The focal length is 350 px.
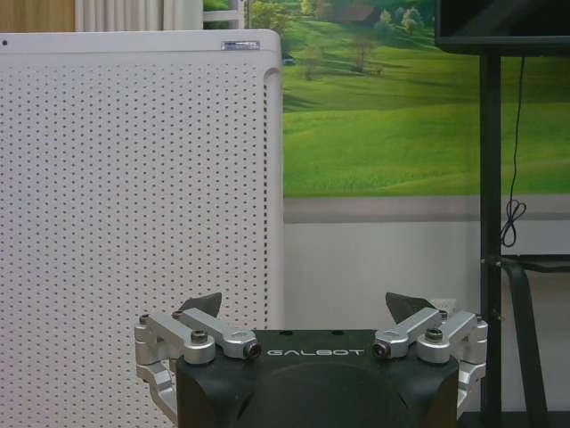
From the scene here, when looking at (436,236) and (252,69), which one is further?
(436,236)

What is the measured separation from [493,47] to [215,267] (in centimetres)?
89.4

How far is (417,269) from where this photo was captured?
44.97 inches

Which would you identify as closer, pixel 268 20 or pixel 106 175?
pixel 106 175

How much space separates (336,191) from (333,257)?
21.5 cm

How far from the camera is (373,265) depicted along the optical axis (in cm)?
114.7

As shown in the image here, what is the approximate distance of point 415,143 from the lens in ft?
3.737

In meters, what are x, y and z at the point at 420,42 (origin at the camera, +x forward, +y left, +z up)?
(1.137, -0.439, 0.577)

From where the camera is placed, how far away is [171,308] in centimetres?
64.0

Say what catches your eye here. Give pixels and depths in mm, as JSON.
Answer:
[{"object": "green meadow mural", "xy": [391, 117], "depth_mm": 1141}]

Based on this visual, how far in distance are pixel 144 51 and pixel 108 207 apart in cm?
29.3

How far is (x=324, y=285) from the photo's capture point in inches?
45.36

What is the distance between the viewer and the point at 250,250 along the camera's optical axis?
0.638m

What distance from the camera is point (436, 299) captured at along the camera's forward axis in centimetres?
114.3

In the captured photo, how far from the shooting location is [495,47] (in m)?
0.904

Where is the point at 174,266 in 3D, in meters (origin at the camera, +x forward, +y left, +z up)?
(0.640, 0.204, -0.085)

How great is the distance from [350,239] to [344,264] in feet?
0.276
